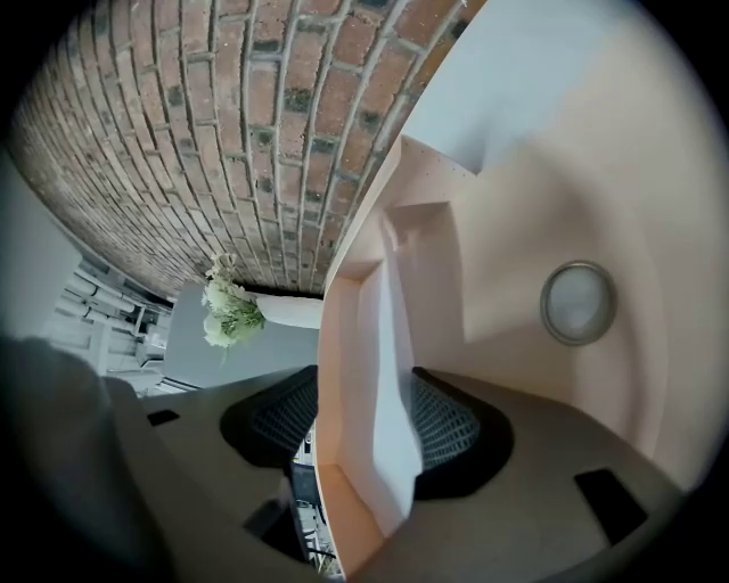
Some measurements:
> Quick one: depth of the surface at (x=359, y=389) in mm? Roughly is fine.
188mm.
> What's the range from the camera to the surface at (x=414, y=401) in mm? Roughly is fine.
90mm.
> How far apart, point to point, are the surface at (x=359, y=169) and the surface at (x=269, y=166) in mm? Roughly is fine.
185mm.
> which is deeper the surface at (x=359, y=169) or the surface at (x=381, y=144)
The surface at (x=359, y=169).
